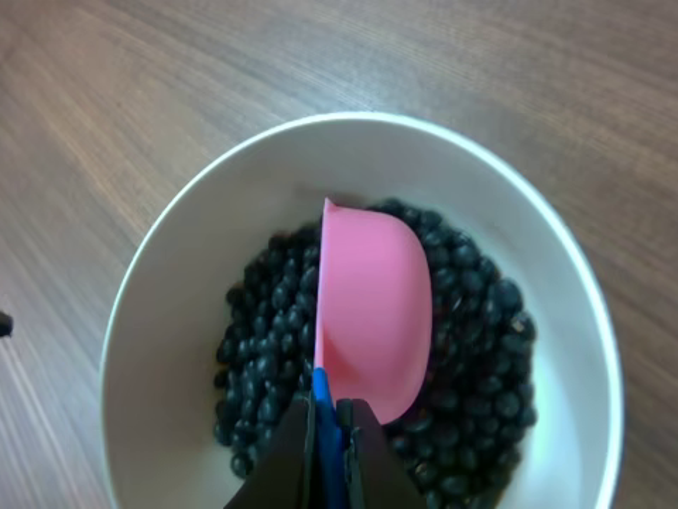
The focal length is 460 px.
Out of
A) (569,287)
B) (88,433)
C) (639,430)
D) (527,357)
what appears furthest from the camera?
(88,433)

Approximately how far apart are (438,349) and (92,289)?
269mm

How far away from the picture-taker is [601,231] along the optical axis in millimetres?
208

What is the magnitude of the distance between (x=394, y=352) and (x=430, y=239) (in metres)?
0.063

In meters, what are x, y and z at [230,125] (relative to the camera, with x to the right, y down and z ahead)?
(-0.074, -0.089, 0.313)

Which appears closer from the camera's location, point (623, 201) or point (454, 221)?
point (454, 221)

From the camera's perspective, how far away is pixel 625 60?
222 mm

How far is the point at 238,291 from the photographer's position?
21.0cm

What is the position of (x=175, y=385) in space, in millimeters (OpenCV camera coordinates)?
(-69, 55, 191)

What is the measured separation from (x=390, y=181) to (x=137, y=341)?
0.384ft

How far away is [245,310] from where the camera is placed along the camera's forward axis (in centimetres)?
20.7

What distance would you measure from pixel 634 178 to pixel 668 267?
0.042m

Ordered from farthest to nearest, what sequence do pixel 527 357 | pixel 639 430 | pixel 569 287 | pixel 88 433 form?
pixel 88 433
pixel 639 430
pixel 527 357
pixel 569 287

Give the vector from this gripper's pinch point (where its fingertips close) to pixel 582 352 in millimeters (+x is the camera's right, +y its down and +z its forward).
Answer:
(68, -8, 30)

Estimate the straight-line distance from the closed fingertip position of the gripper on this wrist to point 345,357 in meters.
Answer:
0.027

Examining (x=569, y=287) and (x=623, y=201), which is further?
(x=623, y=201)

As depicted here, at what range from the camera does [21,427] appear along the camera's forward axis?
1.062 ft

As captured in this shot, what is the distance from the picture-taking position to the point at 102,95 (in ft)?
1.248

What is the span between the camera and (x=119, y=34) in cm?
39.2

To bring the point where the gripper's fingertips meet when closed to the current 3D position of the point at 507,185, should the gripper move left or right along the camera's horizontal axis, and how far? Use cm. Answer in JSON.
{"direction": "right", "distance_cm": 4.8}

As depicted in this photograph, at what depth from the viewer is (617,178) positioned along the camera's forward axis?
0.690 ft

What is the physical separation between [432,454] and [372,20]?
0.826 feet

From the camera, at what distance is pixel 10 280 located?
0.370 metres

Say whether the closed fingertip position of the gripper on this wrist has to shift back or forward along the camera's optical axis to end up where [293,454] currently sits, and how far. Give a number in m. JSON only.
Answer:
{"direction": "back", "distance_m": 0.026}

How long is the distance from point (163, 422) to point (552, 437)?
14.4cm

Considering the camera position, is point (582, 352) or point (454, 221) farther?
point (454, 221)

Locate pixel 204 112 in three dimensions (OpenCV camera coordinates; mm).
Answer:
(-97, -102, 327)
